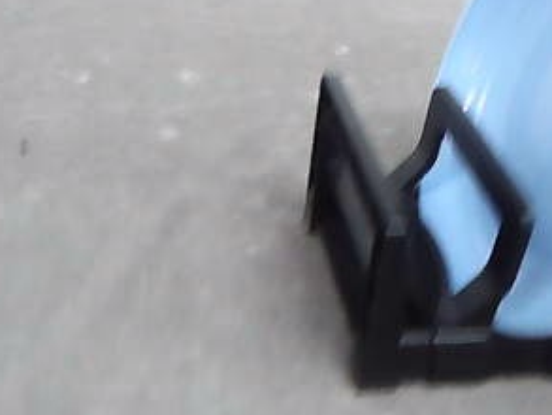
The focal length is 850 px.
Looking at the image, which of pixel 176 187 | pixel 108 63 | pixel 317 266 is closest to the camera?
pixel 317 266

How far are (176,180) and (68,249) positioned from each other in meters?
0.078

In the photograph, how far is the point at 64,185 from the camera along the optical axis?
434 millimetres

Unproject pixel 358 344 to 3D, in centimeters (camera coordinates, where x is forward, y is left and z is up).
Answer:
(32.9, -3.2, -5.3)

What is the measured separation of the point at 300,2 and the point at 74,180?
29.3 centimetres

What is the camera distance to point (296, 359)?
13.42 inches

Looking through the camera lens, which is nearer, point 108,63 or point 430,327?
point 430,327

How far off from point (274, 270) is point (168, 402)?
9.3 centimetres

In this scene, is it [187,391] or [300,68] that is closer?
[187,391]

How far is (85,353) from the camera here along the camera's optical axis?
336 millimetres

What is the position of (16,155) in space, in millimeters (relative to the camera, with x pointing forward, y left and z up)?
(455, 136, 27)

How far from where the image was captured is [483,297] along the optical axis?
1.066ft

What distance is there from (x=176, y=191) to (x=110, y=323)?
105 mm

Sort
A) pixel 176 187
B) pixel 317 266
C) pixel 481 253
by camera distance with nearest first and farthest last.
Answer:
pixel 481 253 < pixel 317 266 < pixel 176 187

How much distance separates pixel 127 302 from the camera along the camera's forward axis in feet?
1.191

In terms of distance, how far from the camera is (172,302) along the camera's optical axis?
14.38 inches

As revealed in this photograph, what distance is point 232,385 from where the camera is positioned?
0.326m

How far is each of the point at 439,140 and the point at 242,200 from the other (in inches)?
4.11

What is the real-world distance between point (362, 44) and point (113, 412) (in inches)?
14.60

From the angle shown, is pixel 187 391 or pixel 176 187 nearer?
pixel 187 391

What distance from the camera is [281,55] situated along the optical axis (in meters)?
0.582

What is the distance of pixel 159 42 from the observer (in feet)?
1.920

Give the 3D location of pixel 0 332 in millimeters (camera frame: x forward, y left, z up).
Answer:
(342, 109, -50)
